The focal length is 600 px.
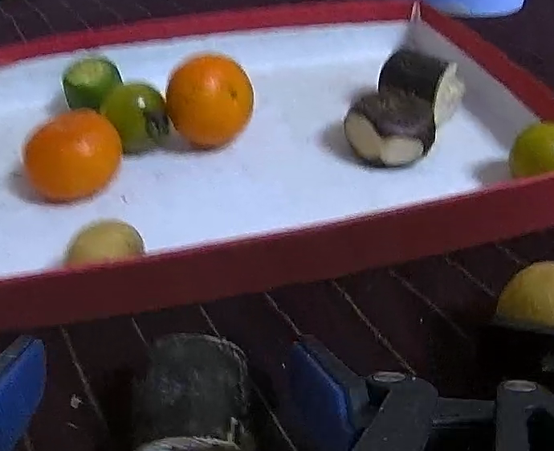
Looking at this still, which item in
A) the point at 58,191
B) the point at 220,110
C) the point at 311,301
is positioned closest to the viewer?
the point at 311,301

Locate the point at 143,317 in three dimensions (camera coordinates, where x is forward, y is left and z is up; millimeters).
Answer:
(203, 46, -32)

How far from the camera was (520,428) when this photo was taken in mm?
84

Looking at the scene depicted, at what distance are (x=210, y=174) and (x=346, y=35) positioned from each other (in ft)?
0.492

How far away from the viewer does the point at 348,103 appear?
32.1cm

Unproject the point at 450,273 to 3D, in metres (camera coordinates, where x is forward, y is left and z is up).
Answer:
(0.223, -0.067, -0.018)

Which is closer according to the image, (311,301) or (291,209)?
(311,301)

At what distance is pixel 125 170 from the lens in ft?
0.898

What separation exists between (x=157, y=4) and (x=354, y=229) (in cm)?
34.4

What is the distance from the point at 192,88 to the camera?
26.3cm

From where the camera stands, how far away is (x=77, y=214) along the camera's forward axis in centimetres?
24.9

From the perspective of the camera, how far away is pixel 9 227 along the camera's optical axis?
24.2cm

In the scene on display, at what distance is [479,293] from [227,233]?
0.101m

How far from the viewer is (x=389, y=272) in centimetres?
22.3

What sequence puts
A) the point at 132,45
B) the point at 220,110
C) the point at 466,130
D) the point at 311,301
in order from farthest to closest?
the point at 132,45 → the point at 466,130 → the point at 220,110 → the point at 311,301

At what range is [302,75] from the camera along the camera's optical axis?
0.347m

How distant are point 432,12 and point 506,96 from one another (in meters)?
0.088

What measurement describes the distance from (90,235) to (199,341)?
6.9cm

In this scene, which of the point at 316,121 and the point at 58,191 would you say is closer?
the point at 58,191

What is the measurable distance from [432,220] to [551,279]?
5.3 cm

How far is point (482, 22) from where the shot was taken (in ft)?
1.427

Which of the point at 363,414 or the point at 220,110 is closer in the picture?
the point at 363,414

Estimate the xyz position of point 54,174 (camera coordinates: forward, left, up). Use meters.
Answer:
(0.240, 0.093, 0.022)
